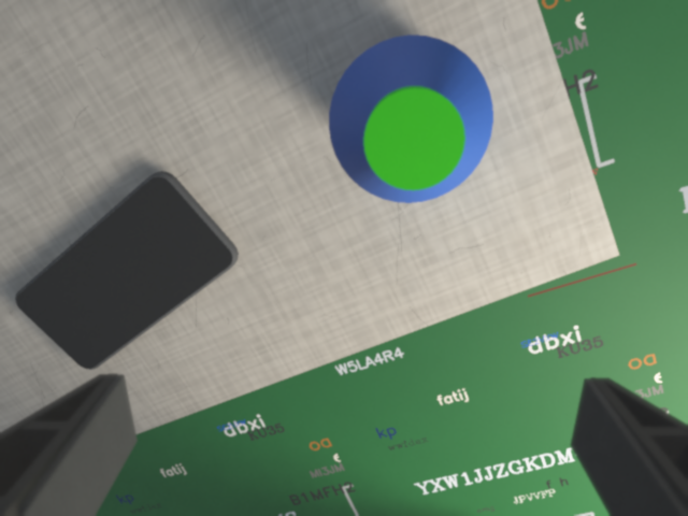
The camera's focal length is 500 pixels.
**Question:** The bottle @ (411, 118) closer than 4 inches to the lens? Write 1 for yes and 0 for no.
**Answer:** 0

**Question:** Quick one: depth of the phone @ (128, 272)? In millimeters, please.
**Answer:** 320

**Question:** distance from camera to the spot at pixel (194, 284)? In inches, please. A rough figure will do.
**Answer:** 13

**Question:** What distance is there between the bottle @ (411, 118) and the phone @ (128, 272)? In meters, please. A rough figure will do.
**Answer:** 0.24

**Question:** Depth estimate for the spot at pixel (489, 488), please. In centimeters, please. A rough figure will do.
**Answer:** 37

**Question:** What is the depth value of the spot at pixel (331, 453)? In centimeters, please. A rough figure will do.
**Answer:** 37

